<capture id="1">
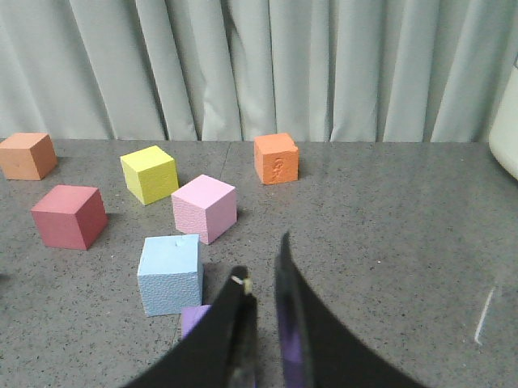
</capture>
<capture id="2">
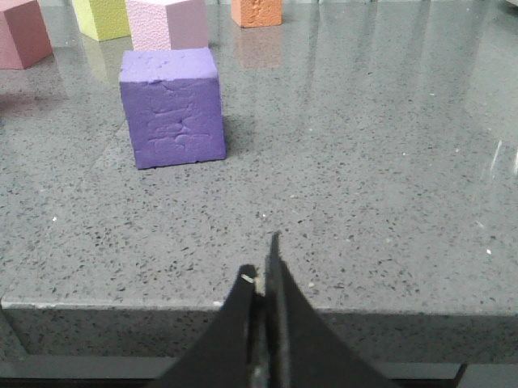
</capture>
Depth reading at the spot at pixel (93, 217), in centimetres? 22.4
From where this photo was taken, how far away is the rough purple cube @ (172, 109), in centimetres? 24.3
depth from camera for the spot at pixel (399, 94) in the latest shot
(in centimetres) 35.7
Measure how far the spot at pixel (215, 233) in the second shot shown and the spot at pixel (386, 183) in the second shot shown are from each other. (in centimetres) 11.0
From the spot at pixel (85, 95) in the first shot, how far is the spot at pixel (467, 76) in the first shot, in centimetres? 69.1
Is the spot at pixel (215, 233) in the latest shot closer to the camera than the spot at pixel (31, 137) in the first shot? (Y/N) Y.
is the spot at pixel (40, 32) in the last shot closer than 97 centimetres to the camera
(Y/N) Y.
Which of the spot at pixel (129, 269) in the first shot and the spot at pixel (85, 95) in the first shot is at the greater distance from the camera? spot at pixel (85, 95) in the first shot
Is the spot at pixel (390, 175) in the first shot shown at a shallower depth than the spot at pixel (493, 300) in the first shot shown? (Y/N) N.
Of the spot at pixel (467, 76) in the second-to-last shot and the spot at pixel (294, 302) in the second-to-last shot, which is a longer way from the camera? spot at pixel (467, 76) in the second-to-last shot
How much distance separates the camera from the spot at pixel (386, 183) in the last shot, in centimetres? 24.4
